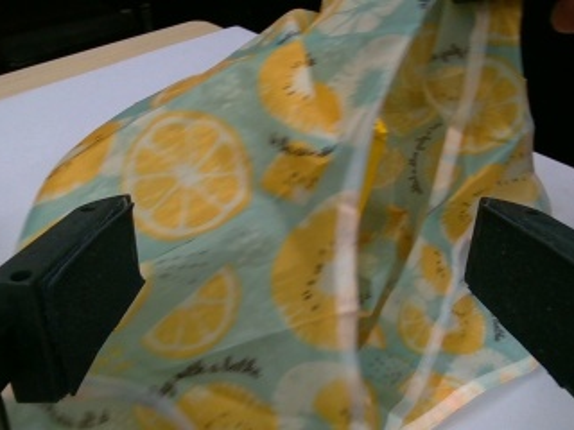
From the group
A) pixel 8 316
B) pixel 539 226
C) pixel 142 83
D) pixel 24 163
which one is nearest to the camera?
pixel 8 316

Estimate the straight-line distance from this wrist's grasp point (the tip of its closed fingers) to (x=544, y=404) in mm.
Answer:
185

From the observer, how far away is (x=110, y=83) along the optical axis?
395 millimetres

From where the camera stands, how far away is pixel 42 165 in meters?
0.299

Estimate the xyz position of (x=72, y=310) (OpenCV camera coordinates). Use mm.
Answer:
(-39, 17, 69)

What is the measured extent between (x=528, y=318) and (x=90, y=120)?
364mm

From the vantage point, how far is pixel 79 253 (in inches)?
2.78

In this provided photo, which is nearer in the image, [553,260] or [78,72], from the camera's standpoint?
[553,260]

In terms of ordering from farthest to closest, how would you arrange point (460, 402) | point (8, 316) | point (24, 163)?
point (24, 163)
point (460, 402)
point (8, 316)

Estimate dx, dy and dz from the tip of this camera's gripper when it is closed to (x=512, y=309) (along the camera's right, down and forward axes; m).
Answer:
(0.042, 0.013, -0.028)

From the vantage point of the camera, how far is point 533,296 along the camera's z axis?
79 mm

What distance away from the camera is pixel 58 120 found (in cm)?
34.1

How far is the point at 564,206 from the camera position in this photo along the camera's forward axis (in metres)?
0.324

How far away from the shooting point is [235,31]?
20.41 inches

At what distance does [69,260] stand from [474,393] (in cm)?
20.9

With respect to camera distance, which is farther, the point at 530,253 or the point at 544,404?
the point at 544,404

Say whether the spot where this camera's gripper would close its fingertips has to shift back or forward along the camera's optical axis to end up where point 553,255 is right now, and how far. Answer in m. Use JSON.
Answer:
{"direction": "back", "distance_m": 0.040}

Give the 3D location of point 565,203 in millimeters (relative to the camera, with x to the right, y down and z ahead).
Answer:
(232, -10, 327)

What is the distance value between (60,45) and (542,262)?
1.202 metres

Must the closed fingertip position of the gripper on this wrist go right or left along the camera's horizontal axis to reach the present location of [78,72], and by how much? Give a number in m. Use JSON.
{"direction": "left", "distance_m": 0.239}

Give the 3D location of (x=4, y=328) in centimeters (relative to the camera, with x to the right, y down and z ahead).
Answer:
(-4.6, 1.8, 6.1)

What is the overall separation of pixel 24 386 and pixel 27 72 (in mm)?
471

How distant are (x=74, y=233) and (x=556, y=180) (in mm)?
395

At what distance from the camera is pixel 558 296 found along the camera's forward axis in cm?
7.3

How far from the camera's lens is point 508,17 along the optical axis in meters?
0.194

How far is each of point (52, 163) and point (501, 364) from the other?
33.6 centimetres
